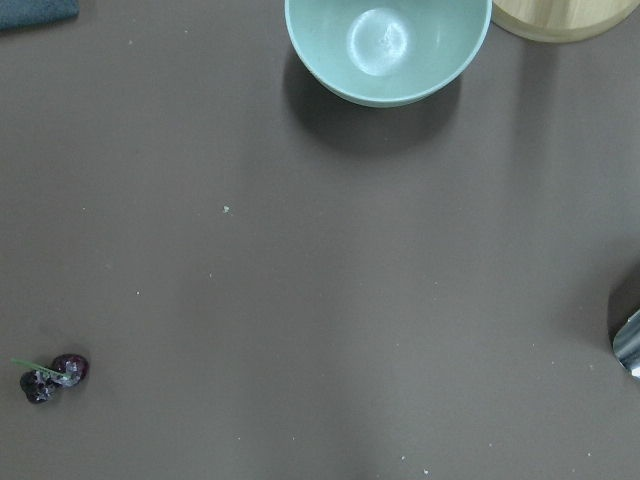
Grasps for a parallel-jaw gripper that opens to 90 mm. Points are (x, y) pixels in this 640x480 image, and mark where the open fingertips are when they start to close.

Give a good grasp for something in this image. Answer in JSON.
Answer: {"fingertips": [[52, 342], [66, 408]]}

